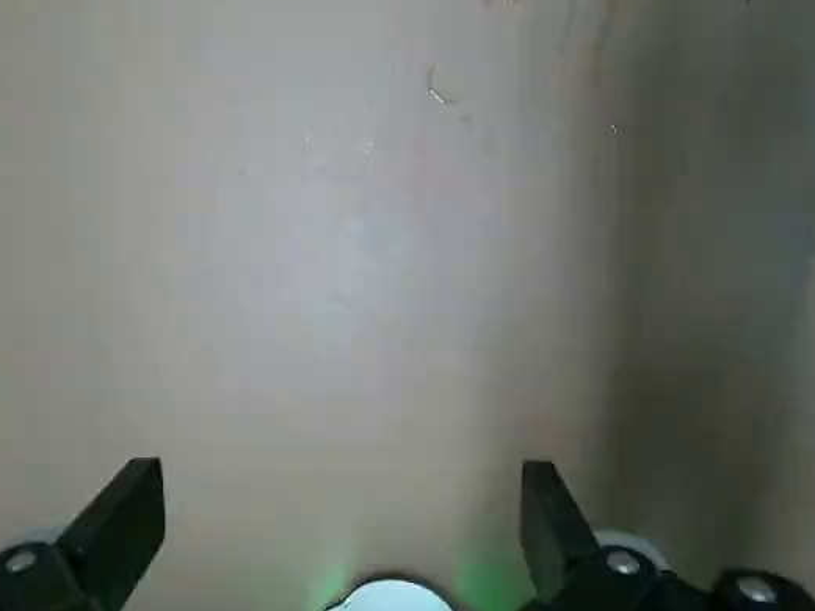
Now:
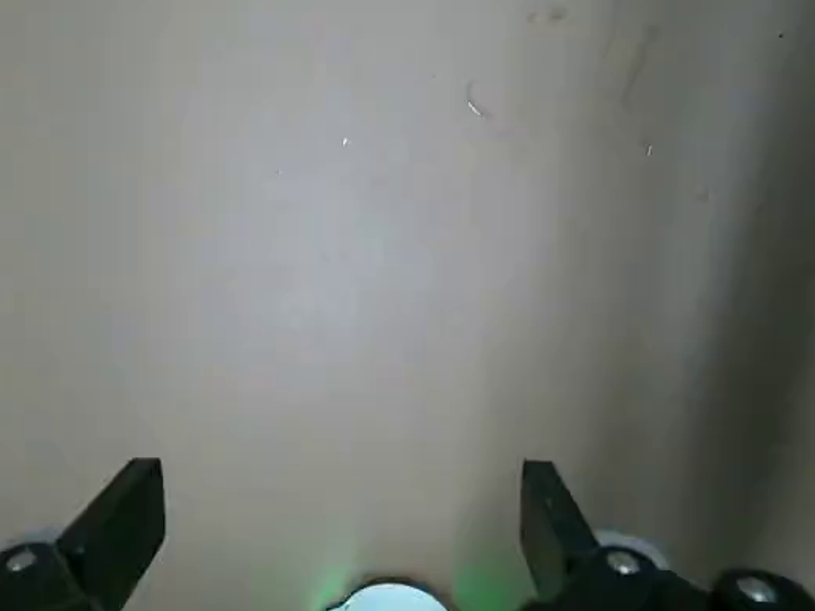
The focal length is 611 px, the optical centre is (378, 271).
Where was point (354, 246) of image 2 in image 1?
[327, 245]
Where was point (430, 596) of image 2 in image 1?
[430, 591]
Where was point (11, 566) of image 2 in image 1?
on the gripper
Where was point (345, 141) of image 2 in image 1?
[309, 139]
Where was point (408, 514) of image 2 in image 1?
[402, 511]
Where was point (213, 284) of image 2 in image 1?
[190, 291]
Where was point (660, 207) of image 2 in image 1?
[637, 186]
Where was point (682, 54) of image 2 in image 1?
[648, 25]
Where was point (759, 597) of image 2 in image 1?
on the gripper
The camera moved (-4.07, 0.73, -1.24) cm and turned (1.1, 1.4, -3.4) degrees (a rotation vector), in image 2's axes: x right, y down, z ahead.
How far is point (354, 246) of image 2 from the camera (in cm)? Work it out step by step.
Match in image 1: (327, 245)
Lens distortion: small
Corrected for the turn = (327, 245) rotated by (-1.1, -1.4, 3.4) degrees = (313, 253)
Shift in x = 313 - 354 = -41 px
Pixels from centre = 313 - 378 = -65 px
Depth = (focal length * move right - pixels from centre * move ahead) / shift = (611 * (-4.07) - (-65) * (-1.24)) / (-41) = (-2486.77 - 80.6) / (-41) = -2567.37 / (-41) = 62.6 cm
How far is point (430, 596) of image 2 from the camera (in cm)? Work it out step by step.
Match in image 1: (430, 591)
Lens distortion: small
Corrected for the turn = (430, 591) rotated by (-1.1, -1.4, 3.4) degrees = (396, 608)
Shift in x = 396 - 430 = -34 px
Pixels from centre = 396 - 378 = 18 px
Depth = (focal length * move right - pixels from centre * move ahead) / shift = (611 * (-4.07) - 18 * (-1.24)) / (-34) = (-2486.77 - (-22.32)) / (-34) = -2464.45 / (-34) = 72.5 cm
